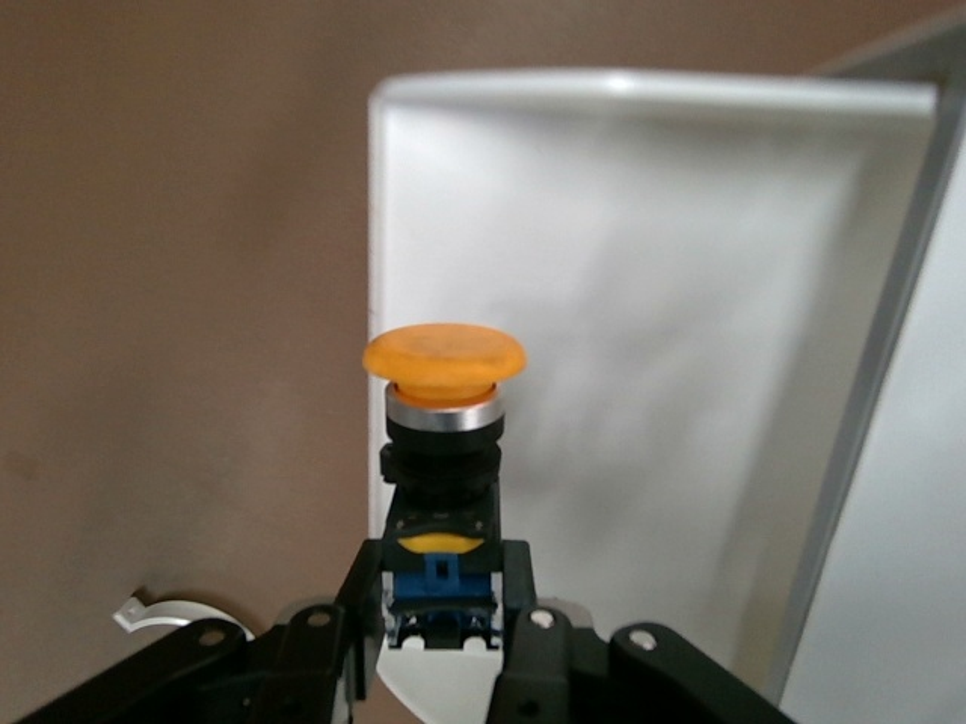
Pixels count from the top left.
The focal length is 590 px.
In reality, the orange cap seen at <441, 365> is 3.8 centimetres wide.
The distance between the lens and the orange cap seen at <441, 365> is 13.3 centimetres.
